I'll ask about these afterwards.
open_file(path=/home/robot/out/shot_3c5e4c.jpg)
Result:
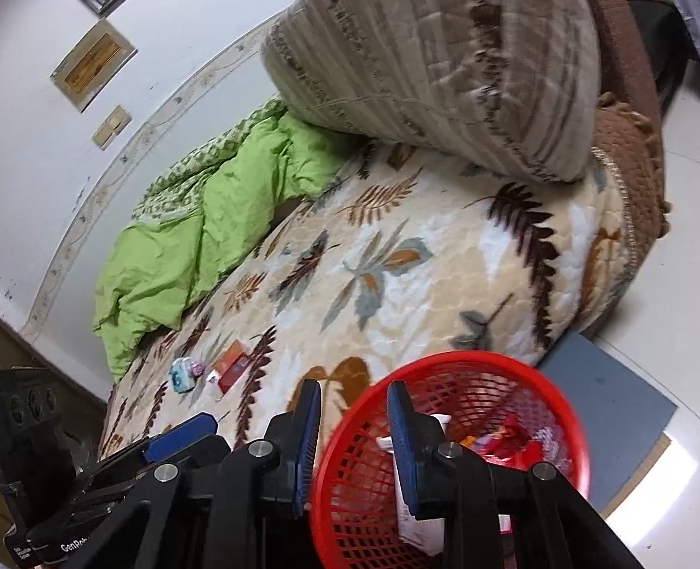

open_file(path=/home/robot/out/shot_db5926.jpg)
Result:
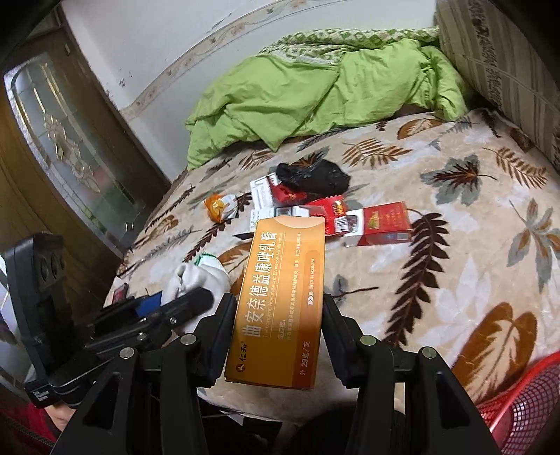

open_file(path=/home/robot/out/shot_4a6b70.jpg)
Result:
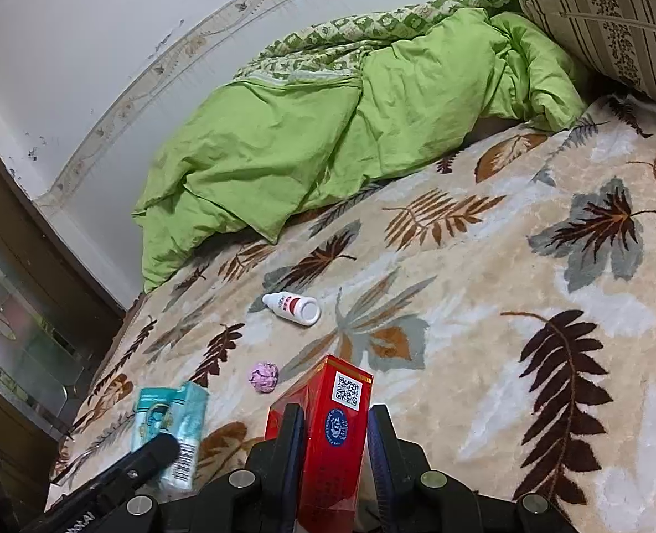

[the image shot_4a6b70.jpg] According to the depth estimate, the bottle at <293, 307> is 35.3 centimeters from the camera.
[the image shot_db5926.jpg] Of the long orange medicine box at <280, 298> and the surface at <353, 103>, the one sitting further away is the surface at <353, 103>.
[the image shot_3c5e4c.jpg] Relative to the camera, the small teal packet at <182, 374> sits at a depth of 52.5 centimeters.
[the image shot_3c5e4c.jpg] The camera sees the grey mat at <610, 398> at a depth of 25.3 centimeters.
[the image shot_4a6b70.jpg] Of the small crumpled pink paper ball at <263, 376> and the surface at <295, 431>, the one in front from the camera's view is the surface at <295, 431>.
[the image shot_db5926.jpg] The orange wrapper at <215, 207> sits 41.9 centimeters from the camera.
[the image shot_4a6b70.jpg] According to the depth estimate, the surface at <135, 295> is 119.3 centimeters from the camera.
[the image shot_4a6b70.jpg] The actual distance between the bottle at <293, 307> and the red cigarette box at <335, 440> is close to 25.1 centimeters.
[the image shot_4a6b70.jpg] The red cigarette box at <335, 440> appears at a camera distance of 10.6 centimeters.
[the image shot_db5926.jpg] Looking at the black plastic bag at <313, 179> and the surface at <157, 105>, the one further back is the surface at <157, 105>.
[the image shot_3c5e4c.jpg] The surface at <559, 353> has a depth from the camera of 32.8 centimeters.
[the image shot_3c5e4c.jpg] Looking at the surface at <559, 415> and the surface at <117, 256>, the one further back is the surface at <117, 256>.
